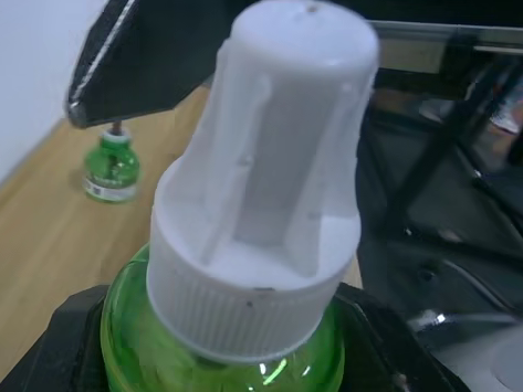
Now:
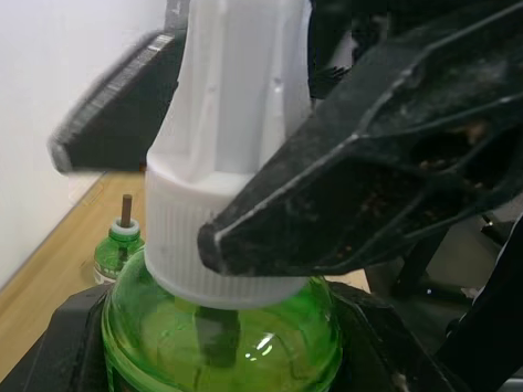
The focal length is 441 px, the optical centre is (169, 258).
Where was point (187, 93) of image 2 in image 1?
moved
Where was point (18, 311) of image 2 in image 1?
[9, 213]
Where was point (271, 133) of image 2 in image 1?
moved
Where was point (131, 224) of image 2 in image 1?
[121, 133]
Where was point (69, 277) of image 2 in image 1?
[58, 184]
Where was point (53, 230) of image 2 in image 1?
[43, 138]
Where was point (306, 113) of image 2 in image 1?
moved
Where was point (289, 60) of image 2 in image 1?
moved
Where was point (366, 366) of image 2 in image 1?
on the gripper
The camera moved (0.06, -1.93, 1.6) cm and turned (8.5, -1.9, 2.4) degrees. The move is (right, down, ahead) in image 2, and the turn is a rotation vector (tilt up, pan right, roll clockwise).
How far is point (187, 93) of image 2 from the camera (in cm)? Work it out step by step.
Same point in image 1: it moved, so can't triangulate
Depth by eye ~ 5.9 cm
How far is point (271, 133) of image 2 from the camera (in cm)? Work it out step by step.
Same point in image 1: it moved, so can't triangulate
Depth by eye ~ 5.7 cm
